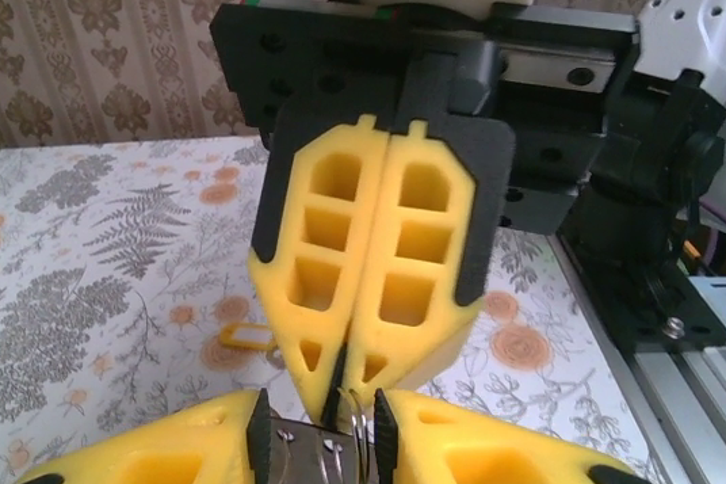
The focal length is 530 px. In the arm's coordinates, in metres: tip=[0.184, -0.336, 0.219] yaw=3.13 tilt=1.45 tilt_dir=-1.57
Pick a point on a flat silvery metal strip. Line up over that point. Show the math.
Flat silvery metal strip: pixel (305, 472)
Going straight down, the gripper lands at: (335, 472)
Error right in the image ≈ -0.006 m
Error up in the image ≈ 0.001 m
Image right, in the arm's axes = (cos(yaw), sin(yaw)) = (cos(3.13), sin(3.13)) = (-1.000, 0.012)
Image up, in the arm's axes = (-sin(yaw), cos(yaw)) = (-0.012, -1.000)
Move = error right × image right + error up × image up = -0.006 × (-1.000, 0.012) + 0.001 × (-0.012, -1.000) = (0.006, -0.001) m
Target = tip + move = (0.184, -0.336) + (0.006, -0.001) = (0.190, -0.337) m
Distance to move = √(0.006² + (-0.001)²) = 0.006 m
Already lined up (within 0.02 m)? 0.006 < 0.02, so yes
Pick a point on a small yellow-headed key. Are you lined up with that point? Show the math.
Small yellow-headed key: pixel (240, 335)
Going straight down, the gripper lands at: (335, 472)
Error right in the image ≈ -0.079 m
Error up in the image ≈ 0.218 m
Image right, in the arm's axes = (cos(yaw), sin(yaw)) = (cos(3.13), sin(3.13)) = (-1.000, 0.012)
Image up, in the arm's axes = (-sin(yaw), cos(yaw)) = (-0.012, -1.000)
Move = error right × image right + error up × image up = -0.079 × (-1.000, 0.012) + 0.218 × (-0.012, -1.000) = (0.076, -0.219) m
Target = tip + move = (0.184, -0.336) + (0.076, -0.219) = (0.260, -0.555) m
Distance to move = √(0.076² + (-0.219)²) = 0.232 m
Lined up (within 0.02 m)? 0.232 ≥ 0.02, so no
